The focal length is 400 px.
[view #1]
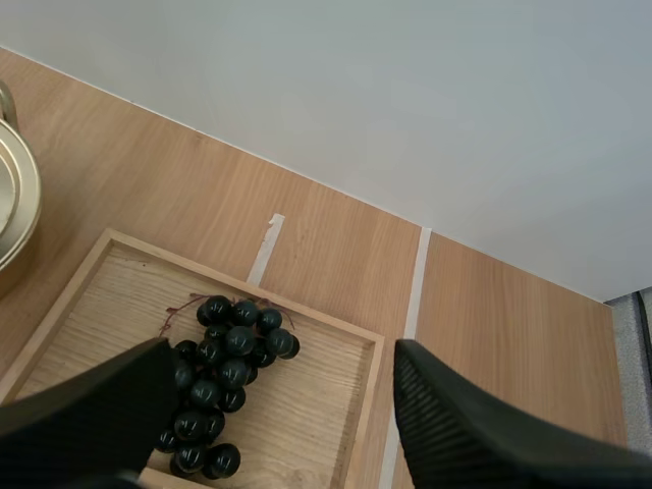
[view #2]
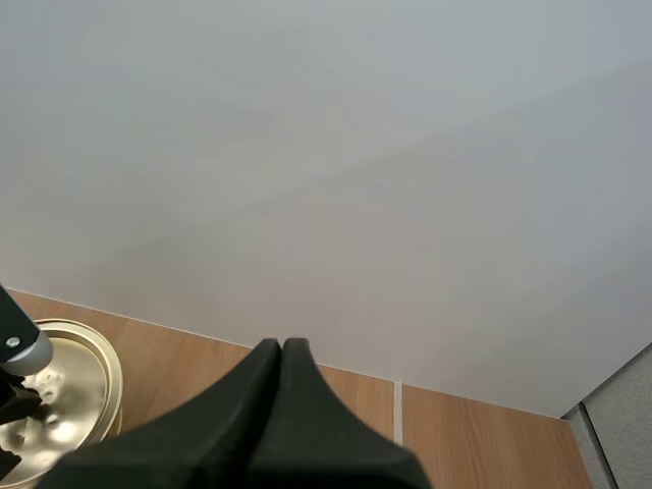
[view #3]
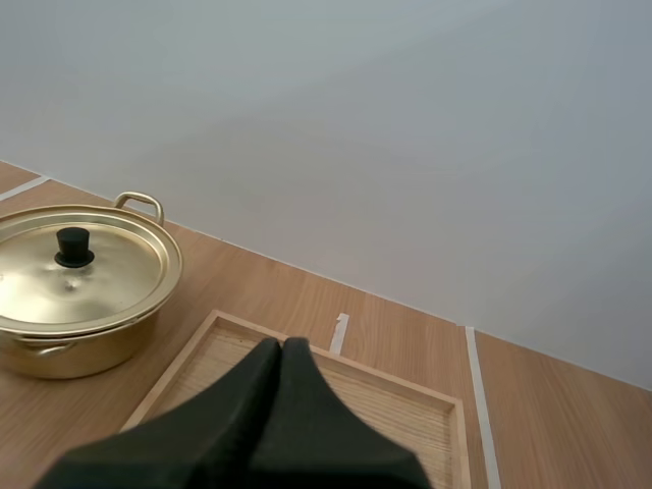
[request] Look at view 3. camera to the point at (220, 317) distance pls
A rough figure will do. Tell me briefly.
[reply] It's about 39 centimeters away.
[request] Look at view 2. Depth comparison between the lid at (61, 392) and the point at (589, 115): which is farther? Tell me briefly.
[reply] I'd go with the lid at (61, 392).
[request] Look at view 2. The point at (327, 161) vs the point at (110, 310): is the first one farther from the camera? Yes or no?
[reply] No.
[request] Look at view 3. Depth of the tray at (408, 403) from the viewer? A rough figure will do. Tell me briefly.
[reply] It's about 38 centimeters away.
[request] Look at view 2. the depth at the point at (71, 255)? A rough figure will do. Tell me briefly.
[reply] 51 centimeters or so.
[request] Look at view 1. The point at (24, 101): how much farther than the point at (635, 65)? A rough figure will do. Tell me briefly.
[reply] Roughly 12 centimeters.
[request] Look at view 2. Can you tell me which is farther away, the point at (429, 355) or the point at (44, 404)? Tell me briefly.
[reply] That's the point at (429, 355).
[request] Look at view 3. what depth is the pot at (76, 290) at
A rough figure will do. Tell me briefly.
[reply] I'd estimate 30 centimeters.
